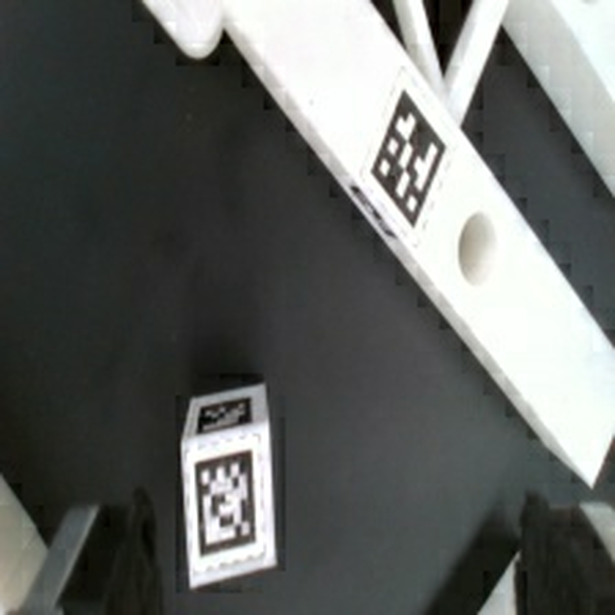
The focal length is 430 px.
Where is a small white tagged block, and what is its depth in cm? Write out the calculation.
Location: (226, 437)
Edge pixels: (186, 488), (271, 483)
Size in pixels = √((271 - 186)² + (488 - 483)²) = 85 px
True size ≈ 2.9 cm
Depth = focal length · true size / size in pixels = 430 · 2.9 / 85 = 14.7 cm
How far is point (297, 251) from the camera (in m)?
0.179
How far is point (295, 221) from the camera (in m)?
0.178
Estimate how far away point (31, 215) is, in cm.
16.2
